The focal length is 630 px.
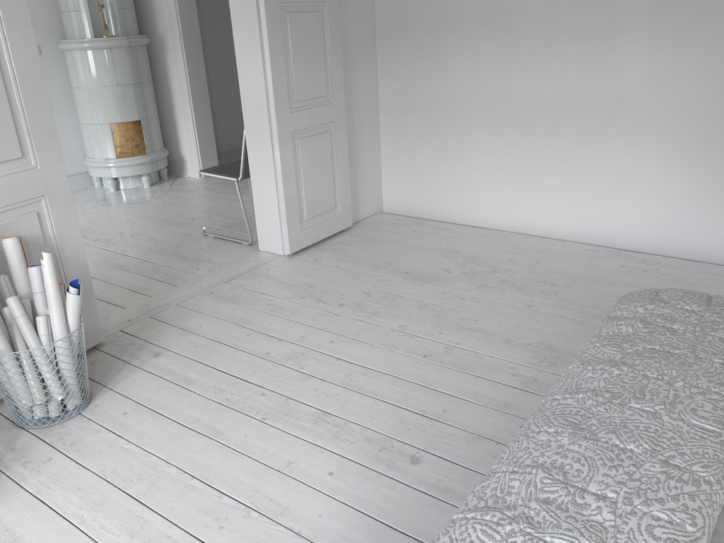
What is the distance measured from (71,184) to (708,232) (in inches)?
209

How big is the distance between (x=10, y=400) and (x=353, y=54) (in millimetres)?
2921

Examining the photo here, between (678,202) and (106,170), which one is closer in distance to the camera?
(678,202)

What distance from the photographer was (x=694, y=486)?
109 centimetres

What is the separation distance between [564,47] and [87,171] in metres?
4.52

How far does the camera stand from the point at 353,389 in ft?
8.32

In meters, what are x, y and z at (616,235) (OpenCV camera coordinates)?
(1.56, -0.21, 3.85)

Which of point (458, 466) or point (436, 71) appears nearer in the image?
point (458, 466)

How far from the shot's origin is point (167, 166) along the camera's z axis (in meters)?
6.41

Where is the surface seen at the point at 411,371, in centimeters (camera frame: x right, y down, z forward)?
(21, 43, 263)

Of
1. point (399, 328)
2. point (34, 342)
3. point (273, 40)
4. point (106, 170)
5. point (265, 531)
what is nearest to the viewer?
point (265, 531)

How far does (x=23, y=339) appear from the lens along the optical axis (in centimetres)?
239

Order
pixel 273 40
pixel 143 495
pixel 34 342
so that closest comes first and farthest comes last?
pixel 143 495, pixel 34 342, pixel 273 40

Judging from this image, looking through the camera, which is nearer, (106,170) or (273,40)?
(273,40)

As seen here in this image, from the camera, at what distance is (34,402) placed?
2.34 metres

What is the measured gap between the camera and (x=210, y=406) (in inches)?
97.4

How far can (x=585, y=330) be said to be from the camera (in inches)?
113

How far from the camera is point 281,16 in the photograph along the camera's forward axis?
3.54 m

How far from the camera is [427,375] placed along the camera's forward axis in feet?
8.53

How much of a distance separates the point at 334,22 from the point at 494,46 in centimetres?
101

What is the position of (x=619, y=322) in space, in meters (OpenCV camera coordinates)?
(0.70, 0.15, 1.71)

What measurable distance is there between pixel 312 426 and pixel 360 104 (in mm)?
2703

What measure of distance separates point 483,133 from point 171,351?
2.45 metres
